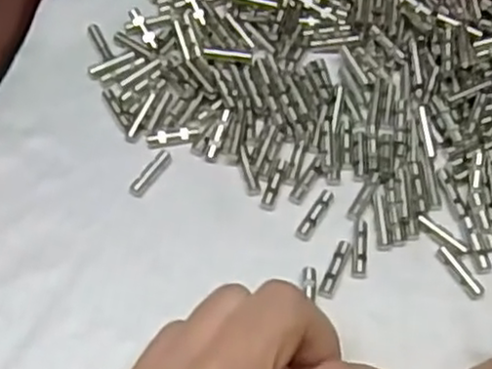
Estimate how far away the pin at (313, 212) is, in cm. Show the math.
Endpoints: (329, 190), (299, 239)
Real size ≈ 2.0 cm
Size in pixels = sqrt((329 - 299)^2 + (239 - 190)^2) = 57 px
Focal length ≈ 720 px
Depth = focal length * real size / size in pixels = 720 * 2.0 / 57 = 25.3 cm
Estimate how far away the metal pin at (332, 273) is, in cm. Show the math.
Endpoints: (347, 241), (323, 297)
Real size ≈ 2.1 cm
Size in pixels = sqrt((347 - 323)^2 + (297 - 241)^2) = 61 px
Depth = focal length * real size / size in pixels = 720 * 2.1 / 61 = 24.8 cm
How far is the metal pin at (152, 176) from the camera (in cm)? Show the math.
Endpoints: (169, 152), (132, 195)
Real size ≈ 2.1 cm
Size in pixels = sqrt((169 - 132)^2 + (195 - 152)^2) = 57 px
Depth = focal length * real size / size in pixels = 720 * 2.1 / 57 = 26.5 cm
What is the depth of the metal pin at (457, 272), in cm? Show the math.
Endpoints: (439, 246), (481, 297)
Real size ≈ 2.2 cm
Size in pixels = sqrt((481 - 439)^2 + (297 - 246)^2) = 66 px
Depth = focal length * real size / size in pixels = 720 * 2.2 / 66 = 24.0 cm
